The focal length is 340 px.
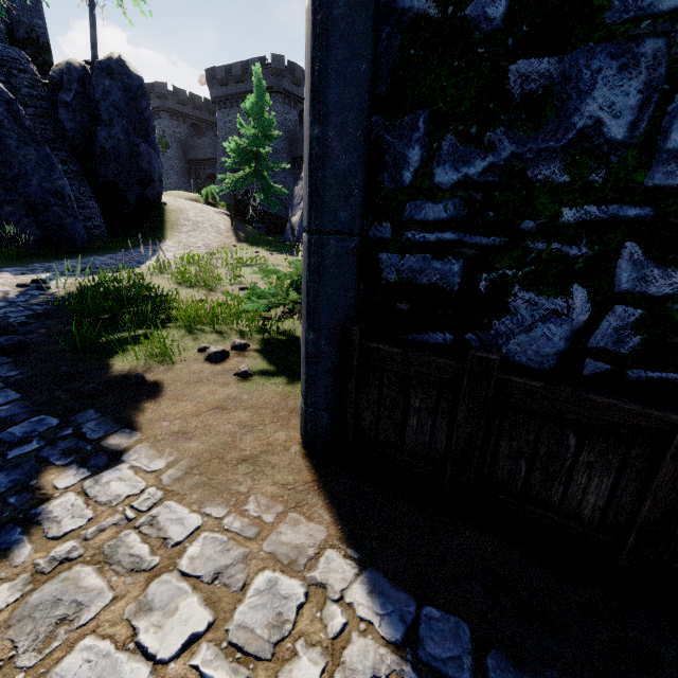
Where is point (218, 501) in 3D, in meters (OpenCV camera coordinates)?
(-0.83, 1.13, 2.35)

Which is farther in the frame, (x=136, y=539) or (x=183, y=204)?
(x=183, y=204)

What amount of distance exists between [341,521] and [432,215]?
2.05m

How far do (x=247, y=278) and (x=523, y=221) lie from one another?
960 centimetres

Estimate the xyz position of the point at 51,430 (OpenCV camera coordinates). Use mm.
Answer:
(-2535, 808, 2988)

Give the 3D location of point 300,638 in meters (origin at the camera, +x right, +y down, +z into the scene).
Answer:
(-0.18, 1.42, 1.61)

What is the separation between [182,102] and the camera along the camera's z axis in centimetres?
4709

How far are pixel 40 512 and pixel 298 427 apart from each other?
1.87 m

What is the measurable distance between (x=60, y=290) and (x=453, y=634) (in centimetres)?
964

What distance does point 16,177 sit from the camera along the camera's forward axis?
12.4m

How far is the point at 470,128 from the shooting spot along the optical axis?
1875 millimetres

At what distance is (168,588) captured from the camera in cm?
179

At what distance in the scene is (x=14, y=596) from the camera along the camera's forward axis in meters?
1.72

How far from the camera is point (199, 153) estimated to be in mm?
48500

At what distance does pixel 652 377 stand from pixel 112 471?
3518 mm

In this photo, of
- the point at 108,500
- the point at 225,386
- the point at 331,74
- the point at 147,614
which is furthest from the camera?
the point at 225,386

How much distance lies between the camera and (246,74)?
37.6 meters

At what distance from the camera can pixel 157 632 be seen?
1602mm

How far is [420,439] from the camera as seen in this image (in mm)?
2484

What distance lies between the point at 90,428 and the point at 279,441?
1703 mm

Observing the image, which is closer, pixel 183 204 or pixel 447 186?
pixel 447 186

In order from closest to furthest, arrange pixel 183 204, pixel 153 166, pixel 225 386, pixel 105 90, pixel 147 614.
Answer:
pixel 147 614
pixel 225 386
pixel 105 90
pixel 153 166
pixel 183 204

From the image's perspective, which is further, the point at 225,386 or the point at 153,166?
the point at 153,166
